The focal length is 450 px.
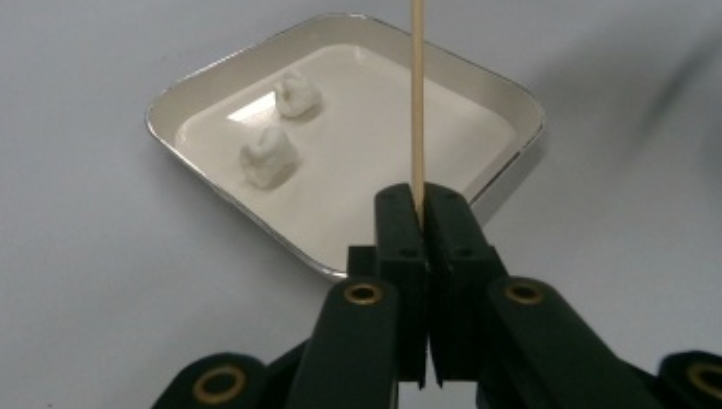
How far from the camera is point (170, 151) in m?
0.192

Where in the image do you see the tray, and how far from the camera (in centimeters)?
(510,119), 23.8 centimeters

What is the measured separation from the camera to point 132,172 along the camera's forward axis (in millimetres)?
207

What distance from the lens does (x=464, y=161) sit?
0.717ft

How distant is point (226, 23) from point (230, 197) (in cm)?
17.5

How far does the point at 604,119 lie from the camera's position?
0.817ft

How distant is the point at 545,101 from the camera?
0.259 metres

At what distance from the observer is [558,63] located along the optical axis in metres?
0.287

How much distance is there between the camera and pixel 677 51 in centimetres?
30.3

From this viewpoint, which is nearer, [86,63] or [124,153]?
[124,153]

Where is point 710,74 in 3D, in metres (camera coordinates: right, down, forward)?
(0.225, -0.084, 0.285)

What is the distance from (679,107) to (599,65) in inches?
2.09

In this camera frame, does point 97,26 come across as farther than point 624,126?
Yes

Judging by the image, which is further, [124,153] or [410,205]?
[124,153]

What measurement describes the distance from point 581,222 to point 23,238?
232mm

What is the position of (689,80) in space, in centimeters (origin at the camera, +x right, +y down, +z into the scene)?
(20.7, -7.8, 27.9)

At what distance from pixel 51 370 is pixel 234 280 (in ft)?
0.207

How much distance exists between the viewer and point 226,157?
21.3 centimetres

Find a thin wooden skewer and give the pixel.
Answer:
(416, 71)
